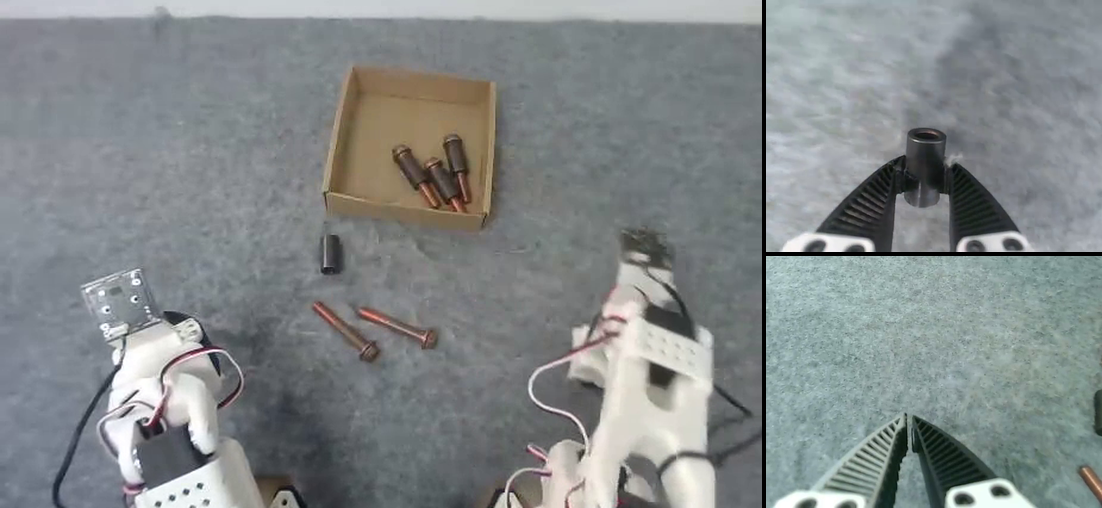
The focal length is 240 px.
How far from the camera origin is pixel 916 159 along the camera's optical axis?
4.23 inches

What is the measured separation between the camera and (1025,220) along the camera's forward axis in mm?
149

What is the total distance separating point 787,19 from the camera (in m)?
0.110

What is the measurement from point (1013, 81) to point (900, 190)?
77 millimetres

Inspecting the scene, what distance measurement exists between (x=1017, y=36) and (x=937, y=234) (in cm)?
12.3

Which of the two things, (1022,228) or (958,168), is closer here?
(958,168)

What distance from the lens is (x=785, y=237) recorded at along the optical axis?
0.489 feet

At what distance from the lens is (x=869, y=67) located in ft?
0.383

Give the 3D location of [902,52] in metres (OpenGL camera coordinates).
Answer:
(-0.018, 0.036, -0.115)

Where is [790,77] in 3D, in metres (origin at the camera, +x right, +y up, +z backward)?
(-0.074, 0.025, -0.119)

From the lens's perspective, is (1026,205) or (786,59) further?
(1026,205)

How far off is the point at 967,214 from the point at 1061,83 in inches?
3.19

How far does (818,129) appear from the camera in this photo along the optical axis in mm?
127

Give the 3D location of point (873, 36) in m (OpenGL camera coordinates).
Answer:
(-0.031, 0.043, -0.113)

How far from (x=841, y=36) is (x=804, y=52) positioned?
20 mm

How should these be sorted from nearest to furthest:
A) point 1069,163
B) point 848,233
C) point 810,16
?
1. point 848,233
2. point 810,16
3. point 1069,163

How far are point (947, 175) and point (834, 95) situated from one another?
70mm

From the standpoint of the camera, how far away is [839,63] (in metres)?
0.117

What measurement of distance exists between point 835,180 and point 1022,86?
11.5 cm

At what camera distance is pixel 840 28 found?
112 mm

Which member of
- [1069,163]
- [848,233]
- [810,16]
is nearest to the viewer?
[848,233]

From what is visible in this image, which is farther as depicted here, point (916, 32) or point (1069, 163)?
point (1069, 163)

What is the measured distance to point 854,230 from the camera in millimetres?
79
